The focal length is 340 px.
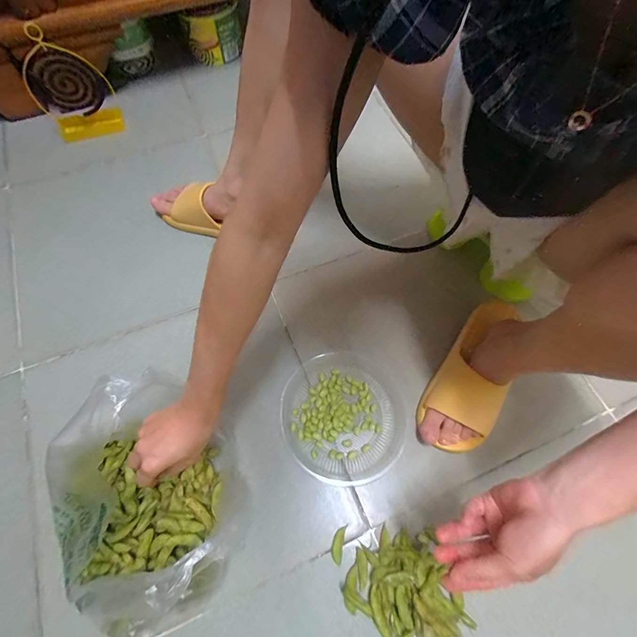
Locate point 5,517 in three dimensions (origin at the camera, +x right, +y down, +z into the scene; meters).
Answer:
(-0.398, 0.253, 0.433)

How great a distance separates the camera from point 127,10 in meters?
0.654

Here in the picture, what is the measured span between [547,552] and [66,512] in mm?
482

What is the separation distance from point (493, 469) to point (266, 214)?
467 mm

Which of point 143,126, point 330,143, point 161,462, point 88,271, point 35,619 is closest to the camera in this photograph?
point 330,143

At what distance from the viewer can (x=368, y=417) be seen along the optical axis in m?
0.506

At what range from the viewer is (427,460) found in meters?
0.485

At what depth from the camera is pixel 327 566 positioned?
430 mm

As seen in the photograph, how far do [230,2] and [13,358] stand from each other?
0.823 meters

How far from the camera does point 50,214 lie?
64.1cm

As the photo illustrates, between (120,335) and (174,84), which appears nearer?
(120,335)

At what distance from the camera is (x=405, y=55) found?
7.29 inches

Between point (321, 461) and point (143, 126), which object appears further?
point (143, 126)

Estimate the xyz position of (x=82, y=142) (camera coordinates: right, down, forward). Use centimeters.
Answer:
(-49.8, -37.2, 71.7)

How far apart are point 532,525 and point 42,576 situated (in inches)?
22.14

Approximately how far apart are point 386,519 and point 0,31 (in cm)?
103.7

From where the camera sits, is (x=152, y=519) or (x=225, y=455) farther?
(x=225, y=455)

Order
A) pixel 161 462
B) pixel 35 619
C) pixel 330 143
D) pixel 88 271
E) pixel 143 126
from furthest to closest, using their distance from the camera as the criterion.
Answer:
pixel 143 126 > pixel 88 271 > pixel 35 619 > pixel 161 462 > pixel 330 143

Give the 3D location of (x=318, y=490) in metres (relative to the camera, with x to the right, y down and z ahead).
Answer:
(0.000, 0.239, 0.473)

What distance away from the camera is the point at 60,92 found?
655 millimetres

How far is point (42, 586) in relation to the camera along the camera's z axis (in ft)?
1.384

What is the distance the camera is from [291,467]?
48.5 cm

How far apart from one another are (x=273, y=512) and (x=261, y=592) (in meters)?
0.087
